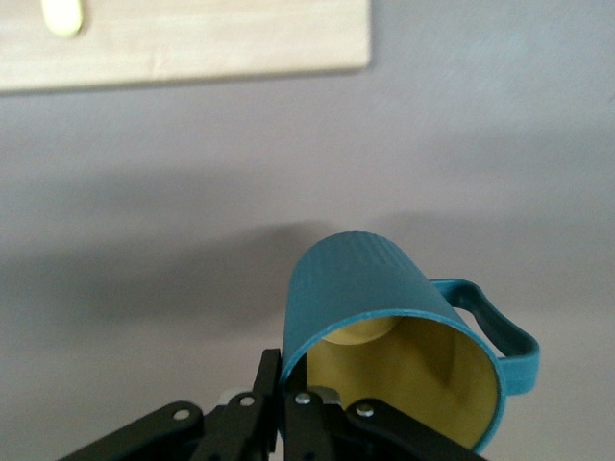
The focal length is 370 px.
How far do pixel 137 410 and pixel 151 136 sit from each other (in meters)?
0.25

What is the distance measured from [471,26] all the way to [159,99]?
22.5 cm

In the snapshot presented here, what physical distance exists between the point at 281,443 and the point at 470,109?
0.27 metres

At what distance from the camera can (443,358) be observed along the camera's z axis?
16.8cm

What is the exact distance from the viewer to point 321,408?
0.367 ft

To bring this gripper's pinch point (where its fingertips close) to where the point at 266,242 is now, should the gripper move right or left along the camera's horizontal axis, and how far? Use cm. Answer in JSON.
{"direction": "left", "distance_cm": 2.3}

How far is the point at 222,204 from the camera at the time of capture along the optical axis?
28.7 cm

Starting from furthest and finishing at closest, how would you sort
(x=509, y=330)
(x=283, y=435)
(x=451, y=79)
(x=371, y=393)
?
(x=451, y=79) > (x=371, y=393) > (x=509, y=330) > (x=283, y=435)

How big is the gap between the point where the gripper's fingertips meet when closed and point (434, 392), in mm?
67

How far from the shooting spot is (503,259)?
30.2 cm

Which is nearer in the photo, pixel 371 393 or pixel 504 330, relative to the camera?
pixel 504 330

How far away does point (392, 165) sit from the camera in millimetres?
281

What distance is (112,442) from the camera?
0.316 feet

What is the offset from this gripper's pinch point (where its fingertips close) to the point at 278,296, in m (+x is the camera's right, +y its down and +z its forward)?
(-0.015, -0.007, 0.144)

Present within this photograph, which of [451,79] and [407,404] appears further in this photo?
[451,79]

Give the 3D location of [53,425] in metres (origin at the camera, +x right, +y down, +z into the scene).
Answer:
(-0.236, 0.179, 0.339)

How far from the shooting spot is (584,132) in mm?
274

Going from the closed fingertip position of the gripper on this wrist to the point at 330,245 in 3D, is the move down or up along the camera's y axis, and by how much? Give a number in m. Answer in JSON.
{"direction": "up", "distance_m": 0.053}

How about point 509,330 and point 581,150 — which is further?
point 581,150

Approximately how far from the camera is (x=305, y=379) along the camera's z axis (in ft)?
0.44

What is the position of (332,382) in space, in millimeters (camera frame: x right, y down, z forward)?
(11, 75, 185)

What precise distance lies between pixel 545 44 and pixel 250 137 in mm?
219

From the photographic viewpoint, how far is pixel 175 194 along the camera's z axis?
0.28 meters

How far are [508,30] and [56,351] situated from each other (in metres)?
0.44

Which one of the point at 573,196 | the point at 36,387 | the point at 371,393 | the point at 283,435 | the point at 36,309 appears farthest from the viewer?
the point at 36,387

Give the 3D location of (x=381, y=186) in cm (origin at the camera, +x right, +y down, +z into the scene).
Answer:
(5.5, -3.5, 28.5)

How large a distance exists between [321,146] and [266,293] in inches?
4.97
